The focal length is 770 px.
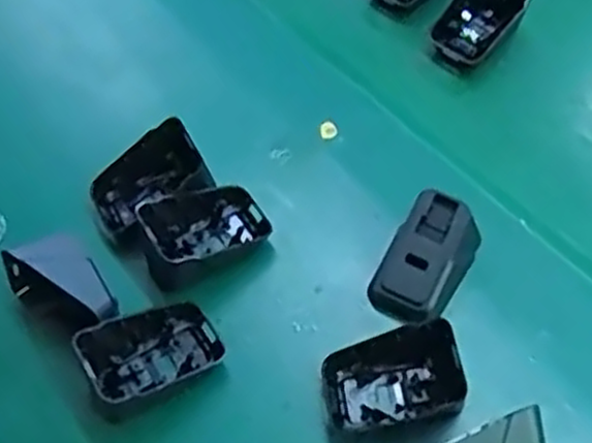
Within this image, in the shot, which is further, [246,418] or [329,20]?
[329,20]

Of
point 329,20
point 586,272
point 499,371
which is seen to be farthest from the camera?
point 329,20

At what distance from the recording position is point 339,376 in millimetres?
389

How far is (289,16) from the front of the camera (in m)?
0.559

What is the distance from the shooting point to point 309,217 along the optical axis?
452 mm

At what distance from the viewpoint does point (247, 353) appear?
1.347ft

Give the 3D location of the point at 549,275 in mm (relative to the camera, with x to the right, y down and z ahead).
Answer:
(139, 30, 422)

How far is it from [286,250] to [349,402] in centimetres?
9.6

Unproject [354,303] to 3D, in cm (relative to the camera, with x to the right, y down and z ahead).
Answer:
(3.2, 4.5, 42.3)

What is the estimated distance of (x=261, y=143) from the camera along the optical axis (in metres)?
0.474

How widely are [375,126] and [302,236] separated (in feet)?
0.307

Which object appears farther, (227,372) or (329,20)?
(329,20)

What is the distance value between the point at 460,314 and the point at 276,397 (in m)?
0.106

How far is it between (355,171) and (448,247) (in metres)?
0.090

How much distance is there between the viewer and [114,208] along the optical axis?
455mm

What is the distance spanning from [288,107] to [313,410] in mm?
197

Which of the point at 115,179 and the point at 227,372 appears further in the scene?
the point at 115,179

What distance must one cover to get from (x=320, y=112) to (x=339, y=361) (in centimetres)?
17.5

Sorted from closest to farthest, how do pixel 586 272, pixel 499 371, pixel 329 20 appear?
1. pixel 499 371
2. pixel 586 272
3. pixel 329 20

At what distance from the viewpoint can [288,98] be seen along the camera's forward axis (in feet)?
1.633

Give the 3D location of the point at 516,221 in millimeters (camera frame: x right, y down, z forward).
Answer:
(128, 0, 446)

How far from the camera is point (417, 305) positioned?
1.309 ft

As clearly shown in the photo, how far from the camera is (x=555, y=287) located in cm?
41.8
